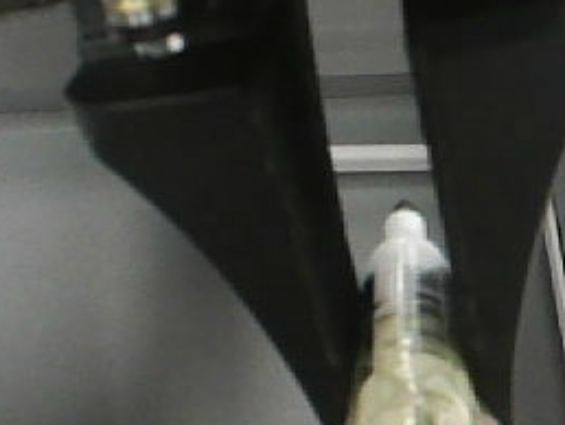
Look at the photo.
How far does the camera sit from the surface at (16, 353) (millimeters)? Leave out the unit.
1183

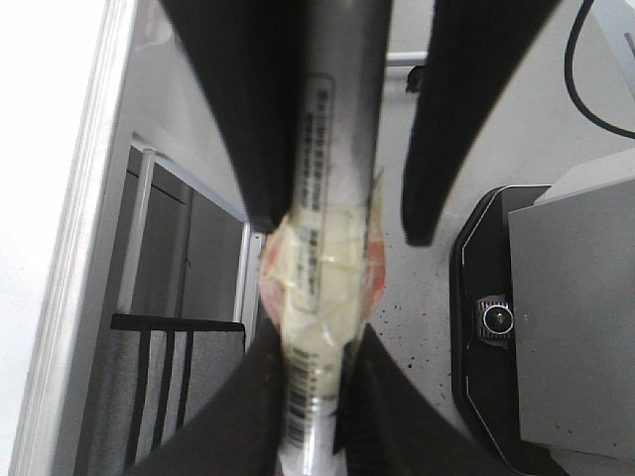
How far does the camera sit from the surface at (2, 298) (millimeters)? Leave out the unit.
243

